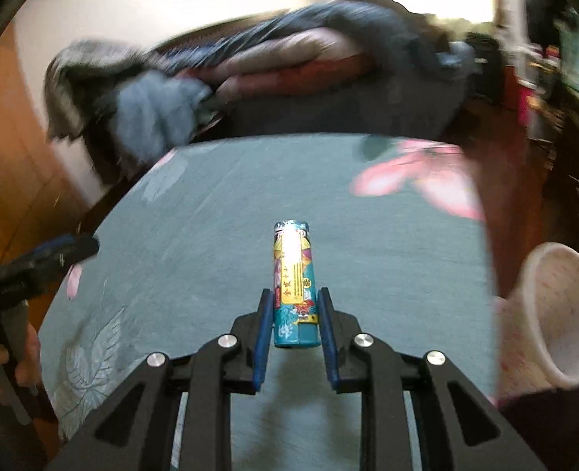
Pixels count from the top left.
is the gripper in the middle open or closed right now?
partly open
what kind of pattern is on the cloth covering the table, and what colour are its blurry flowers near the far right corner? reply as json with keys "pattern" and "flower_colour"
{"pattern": "floral", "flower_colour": "pink"}
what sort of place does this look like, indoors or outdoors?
indoors, in a room
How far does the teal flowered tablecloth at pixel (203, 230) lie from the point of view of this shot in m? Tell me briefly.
Depth: 0.257 metres.
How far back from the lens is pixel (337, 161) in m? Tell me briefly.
About 0.284 metres from the camera.
